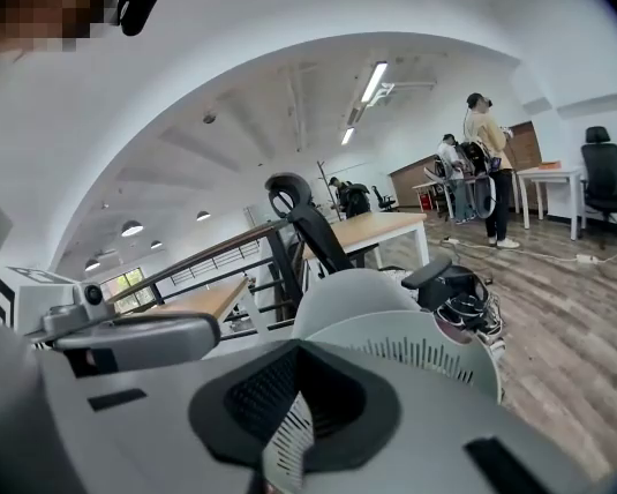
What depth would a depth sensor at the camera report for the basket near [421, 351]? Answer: ~0.9 ft.
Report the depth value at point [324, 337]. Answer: ~1.1 ft.
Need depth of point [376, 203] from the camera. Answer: ~17.8 ft.
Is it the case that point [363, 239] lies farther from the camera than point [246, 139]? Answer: No.
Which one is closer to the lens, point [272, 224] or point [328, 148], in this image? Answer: Point [272, 224].
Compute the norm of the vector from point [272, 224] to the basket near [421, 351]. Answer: ~3.4 ft.
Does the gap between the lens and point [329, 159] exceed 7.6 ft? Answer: Yes.
